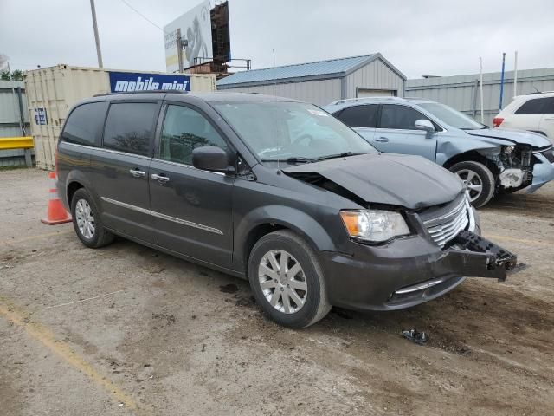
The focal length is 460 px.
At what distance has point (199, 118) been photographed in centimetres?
401

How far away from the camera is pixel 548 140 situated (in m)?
7.57

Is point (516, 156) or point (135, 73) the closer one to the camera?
point (516, 156)

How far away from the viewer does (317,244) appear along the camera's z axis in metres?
3.12

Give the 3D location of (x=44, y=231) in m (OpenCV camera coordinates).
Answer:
(-3.26, 0.33, 6.43)

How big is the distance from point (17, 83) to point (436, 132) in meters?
12.8

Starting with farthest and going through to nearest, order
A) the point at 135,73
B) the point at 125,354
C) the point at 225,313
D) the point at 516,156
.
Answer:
the point at 135,73 → the point at 516,156 → the point at 225,313 → the point at 125,354

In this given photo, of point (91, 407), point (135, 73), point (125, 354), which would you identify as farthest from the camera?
point (135, 73)

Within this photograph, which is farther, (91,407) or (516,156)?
(516,156)

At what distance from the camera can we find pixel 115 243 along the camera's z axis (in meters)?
5.70

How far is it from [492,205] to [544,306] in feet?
13.9

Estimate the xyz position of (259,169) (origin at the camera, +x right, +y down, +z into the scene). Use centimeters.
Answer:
(-14, -30, 354)

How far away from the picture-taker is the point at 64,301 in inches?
161

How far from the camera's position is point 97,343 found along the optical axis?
3.35m

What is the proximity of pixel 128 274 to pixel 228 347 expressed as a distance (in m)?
1.89

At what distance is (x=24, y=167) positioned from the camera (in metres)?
14.2

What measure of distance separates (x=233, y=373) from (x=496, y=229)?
4617mm

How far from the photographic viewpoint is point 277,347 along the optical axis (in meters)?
3.24

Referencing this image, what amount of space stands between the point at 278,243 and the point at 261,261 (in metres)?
0.25

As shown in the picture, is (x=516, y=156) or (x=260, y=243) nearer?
(x=260, y=243)

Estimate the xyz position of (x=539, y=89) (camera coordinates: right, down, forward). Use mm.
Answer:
(9772, -4395, 17047)

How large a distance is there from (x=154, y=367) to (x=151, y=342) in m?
0.35

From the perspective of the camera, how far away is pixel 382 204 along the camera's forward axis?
3.07 m
